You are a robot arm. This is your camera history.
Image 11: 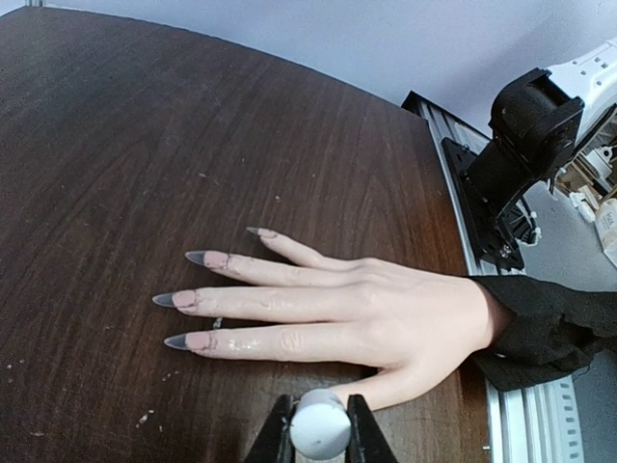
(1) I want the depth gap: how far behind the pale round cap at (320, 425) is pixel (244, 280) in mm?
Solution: 91 millimetres
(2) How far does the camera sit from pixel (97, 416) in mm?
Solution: 106 millimetres
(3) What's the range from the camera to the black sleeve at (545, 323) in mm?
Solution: 180 millimetres
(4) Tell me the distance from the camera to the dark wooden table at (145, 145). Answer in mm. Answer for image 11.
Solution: 208 millimetres
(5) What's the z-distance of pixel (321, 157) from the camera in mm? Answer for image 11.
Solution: 274 millimetres
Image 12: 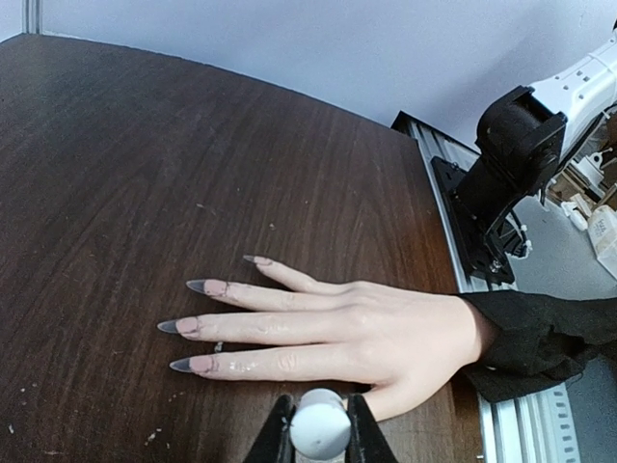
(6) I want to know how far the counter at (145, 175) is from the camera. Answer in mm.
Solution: 224 millimetres
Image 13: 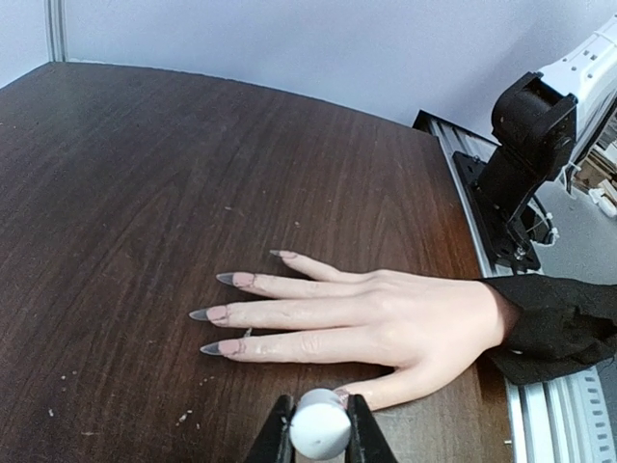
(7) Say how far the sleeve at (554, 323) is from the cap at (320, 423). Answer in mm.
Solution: 200 millimetres
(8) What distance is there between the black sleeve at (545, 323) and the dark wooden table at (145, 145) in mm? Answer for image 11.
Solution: 310 millimetres
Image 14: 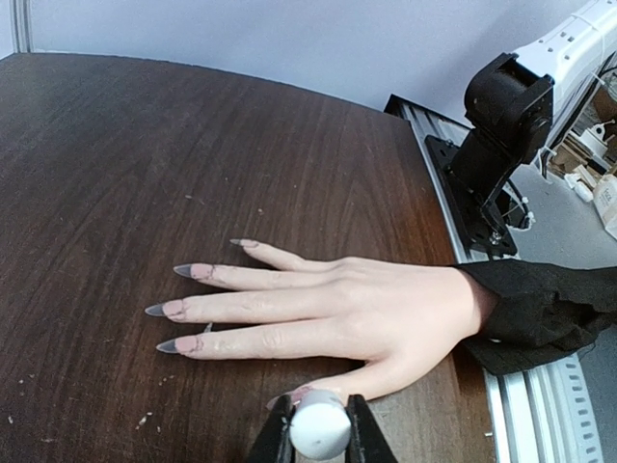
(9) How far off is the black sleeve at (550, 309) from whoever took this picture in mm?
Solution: 197 millimetres
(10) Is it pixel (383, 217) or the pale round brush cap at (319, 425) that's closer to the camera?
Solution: The pale round brush cap at (319, 425)
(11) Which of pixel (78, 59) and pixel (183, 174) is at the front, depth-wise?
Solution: Pixel (183, 174)
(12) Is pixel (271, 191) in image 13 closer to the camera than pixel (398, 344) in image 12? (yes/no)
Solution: No
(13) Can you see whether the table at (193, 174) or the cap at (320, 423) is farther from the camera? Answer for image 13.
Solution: The table
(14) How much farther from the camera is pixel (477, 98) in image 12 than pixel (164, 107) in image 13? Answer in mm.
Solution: 120 millimetres
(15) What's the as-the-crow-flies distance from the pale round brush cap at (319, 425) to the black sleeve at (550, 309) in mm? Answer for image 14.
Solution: 215 millimetres
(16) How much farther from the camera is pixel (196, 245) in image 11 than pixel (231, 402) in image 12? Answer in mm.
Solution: 31 millimetres
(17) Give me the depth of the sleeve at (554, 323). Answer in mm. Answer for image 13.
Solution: 181 millimetres
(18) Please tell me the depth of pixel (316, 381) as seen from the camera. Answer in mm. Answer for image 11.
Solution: 158 millimetres
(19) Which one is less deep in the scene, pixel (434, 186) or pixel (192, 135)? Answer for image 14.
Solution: Pixel (192, 135)
